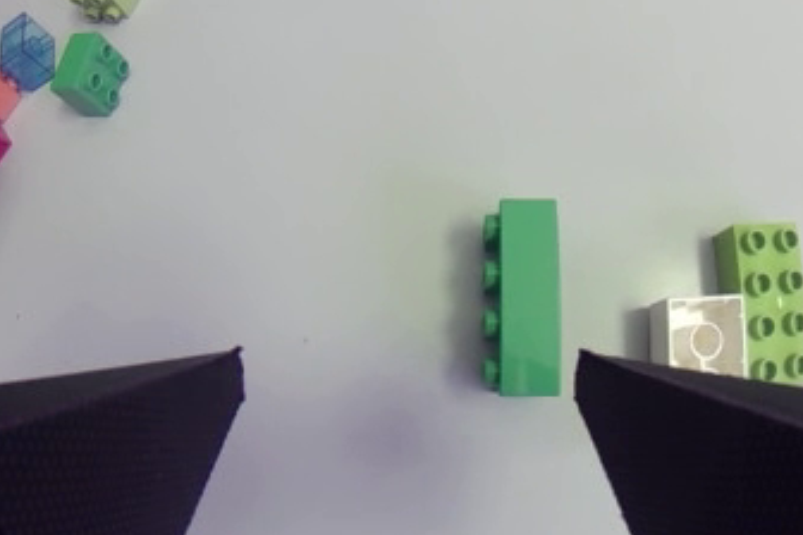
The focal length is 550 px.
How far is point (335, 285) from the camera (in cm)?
20.2
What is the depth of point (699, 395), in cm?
7.1
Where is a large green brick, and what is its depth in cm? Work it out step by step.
Position in the image: (524, 292)
Edge pixels: (520, 199), (520, 395)
Size in the image = 395 - 199 = 196 px
True size ≈ 6.1 cm
Distance from the camera = focal length × true size / size in the image = 550 × 6.1 / 196 = 17.1 cm
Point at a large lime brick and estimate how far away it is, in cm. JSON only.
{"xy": [773, 290], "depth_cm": 16.8}
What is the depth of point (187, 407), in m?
0.085
